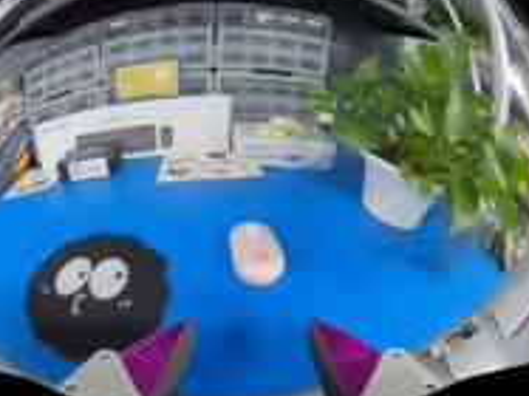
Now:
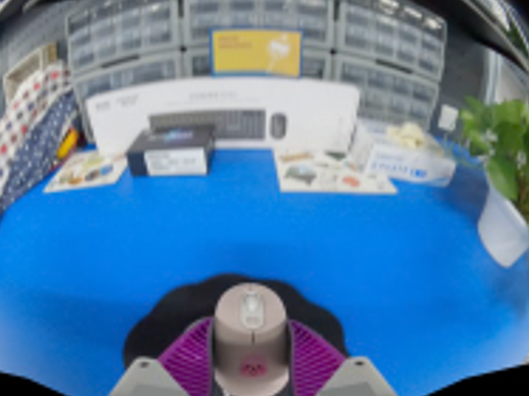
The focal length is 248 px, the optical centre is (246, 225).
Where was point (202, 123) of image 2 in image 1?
[111, 140]
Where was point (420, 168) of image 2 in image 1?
[292, 153]
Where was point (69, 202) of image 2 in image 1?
[18, 203]
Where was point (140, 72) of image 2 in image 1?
[72, 103]
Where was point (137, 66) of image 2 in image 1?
[70, 98]
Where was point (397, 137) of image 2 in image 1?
[265, 129]
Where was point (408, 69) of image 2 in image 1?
[287, 71]
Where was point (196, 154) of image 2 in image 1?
[100, 161]
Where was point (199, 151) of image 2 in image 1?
[102, 159]
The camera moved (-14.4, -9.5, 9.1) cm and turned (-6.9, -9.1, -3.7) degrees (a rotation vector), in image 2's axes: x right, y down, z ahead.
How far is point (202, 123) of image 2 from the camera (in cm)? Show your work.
In image 1: (111, 140)
Lens distortion: too large to triangulate
Depth by eye ~ 42.7 cm
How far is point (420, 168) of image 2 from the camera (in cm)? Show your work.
In image 1: (292, 153)
Lens distortion: too large to triangulate
Depth by eye ~ 38.0 cm
